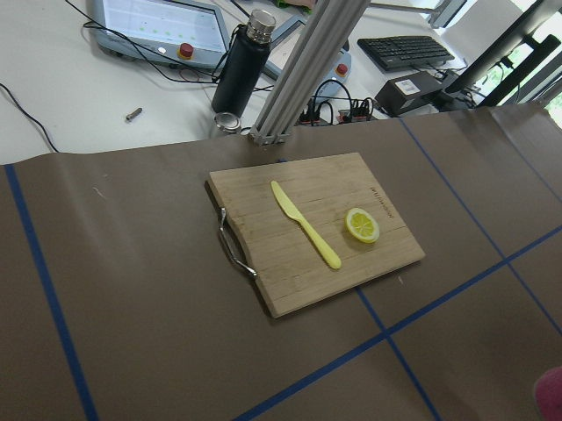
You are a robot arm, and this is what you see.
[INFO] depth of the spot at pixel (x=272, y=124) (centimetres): 68.9
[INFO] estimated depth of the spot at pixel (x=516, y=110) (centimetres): 120.4
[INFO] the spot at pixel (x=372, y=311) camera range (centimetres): 61.0
